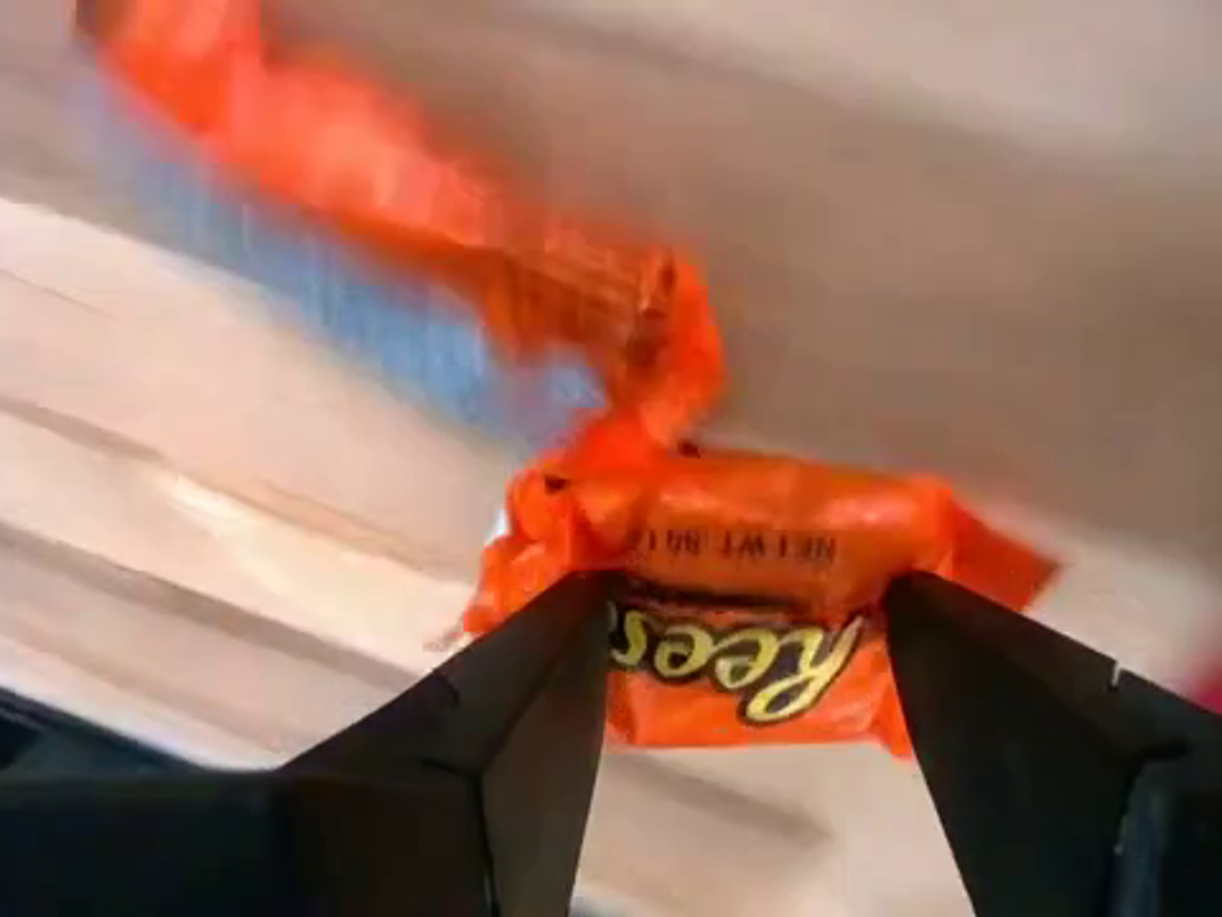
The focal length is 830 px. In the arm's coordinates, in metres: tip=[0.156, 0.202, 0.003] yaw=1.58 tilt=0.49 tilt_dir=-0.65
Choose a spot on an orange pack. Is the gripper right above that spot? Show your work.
Orange pack: pixel (759, 543)
Going straight down, the gripper lands at: (763, 599)
Gap right in the picture ~ -0.001 m
Gap up in the picture ~ 0.012 m
Picture right, in the arm's axes = (cos(yaw), sin(yaw)) = (cos(1.58), sin(1.58)) = (-0.009, 1.000)
Picture up, in the arm's axes = (-sin(yaw), cos(yaw)) = (-1.000, -0.009)
Move = gap right * picture right + gap up * picture up = -0.001 * (-0.009, 1.000) + 0.012 * (-1.000, -0.009) = (-0.012, -0.001) m
New position = tip + move = (0.156, 0.202) + (-0.012, -0.001) = (0.144, 0.201) m
Distance to move = sqrt((-0.012)**2 + (-0.001)**2) = 0.012 m
Lined up (within 0.02 m)? 0.012 < 0.02, so yes
